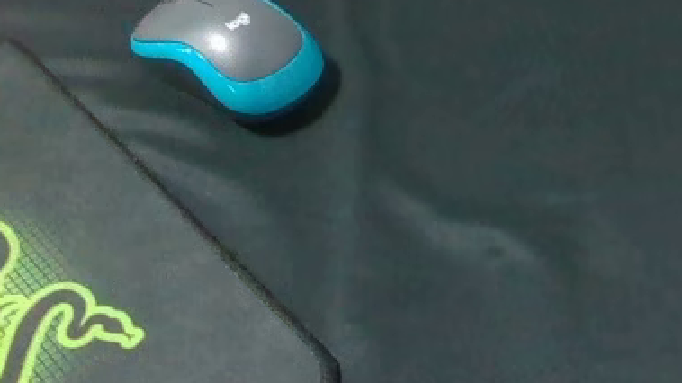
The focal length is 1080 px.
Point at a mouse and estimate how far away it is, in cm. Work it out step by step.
Position in the image: (229, 47)
Edges: (160, 2), (310, 90)
Size in the image = √((310 - 160)² + (90 - 2)²) = 174 px
Physical size ≈ 8.1 cm
Distance = focal length × physical size / size in the image = 1080 × 8.1 / 174 = 50.3 cm
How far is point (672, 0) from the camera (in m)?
0.536
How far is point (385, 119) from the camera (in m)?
0.489
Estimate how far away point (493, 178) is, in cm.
46.4
